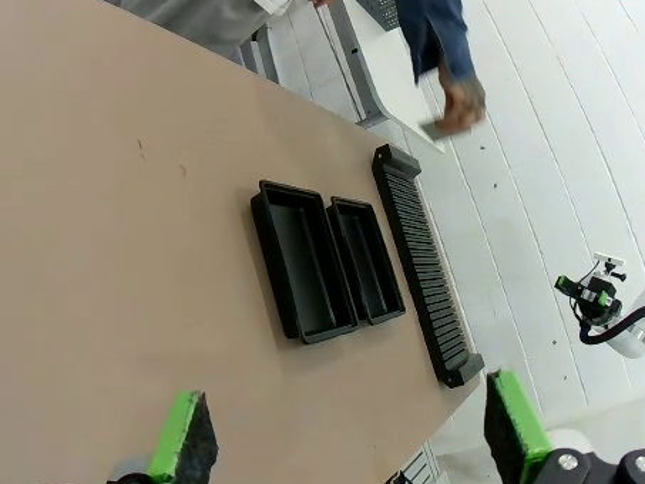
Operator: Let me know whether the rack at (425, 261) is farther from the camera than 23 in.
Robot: Yes
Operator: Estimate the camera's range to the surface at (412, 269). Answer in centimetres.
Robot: Its depth is about 93 cm.
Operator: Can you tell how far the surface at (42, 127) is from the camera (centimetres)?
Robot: Estimated at 37 cm.
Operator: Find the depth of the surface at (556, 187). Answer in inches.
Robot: It's roughly 73 in from the lens.
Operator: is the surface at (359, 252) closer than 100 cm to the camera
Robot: Yes
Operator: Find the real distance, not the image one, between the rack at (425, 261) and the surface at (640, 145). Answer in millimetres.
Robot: It comes to 1281 mm.
